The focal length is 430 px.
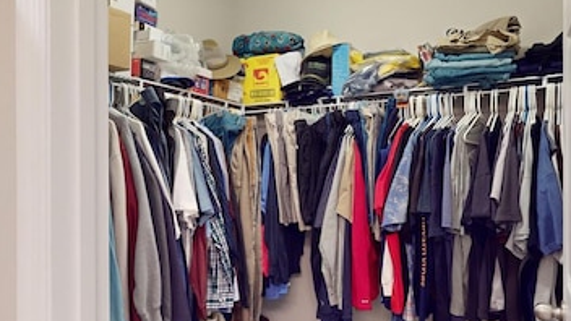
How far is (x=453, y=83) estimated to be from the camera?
6.64 feet

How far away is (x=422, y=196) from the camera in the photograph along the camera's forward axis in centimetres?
189

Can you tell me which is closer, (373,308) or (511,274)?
(511,274)

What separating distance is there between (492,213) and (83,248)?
1.56m

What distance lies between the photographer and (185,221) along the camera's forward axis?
5.74 ft

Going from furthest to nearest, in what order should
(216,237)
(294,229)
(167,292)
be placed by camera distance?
(294,229)
(216,237)
(167,292)

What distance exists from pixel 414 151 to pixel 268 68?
983mm

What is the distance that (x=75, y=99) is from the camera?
66 centimetres

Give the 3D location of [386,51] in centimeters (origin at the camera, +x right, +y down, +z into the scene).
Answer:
(58, -62, 251)

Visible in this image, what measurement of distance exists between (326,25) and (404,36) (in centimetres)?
50

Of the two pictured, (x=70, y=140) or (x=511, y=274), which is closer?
(x=70, y=140)

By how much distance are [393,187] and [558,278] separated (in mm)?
723

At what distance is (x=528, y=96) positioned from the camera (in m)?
1.91

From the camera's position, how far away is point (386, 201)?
1.95 meters

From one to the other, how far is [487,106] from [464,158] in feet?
1.21

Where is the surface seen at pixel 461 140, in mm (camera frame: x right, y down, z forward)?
(754, -85, 1883)

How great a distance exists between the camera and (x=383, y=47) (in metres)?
2.57

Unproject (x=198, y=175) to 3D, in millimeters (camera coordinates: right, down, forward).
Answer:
(-371, 67, 1845)

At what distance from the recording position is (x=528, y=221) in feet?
5.56

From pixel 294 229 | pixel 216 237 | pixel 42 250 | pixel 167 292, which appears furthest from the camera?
pixel 294 229

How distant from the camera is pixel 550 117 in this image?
5.88 ft

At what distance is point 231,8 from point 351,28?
880 millimetres
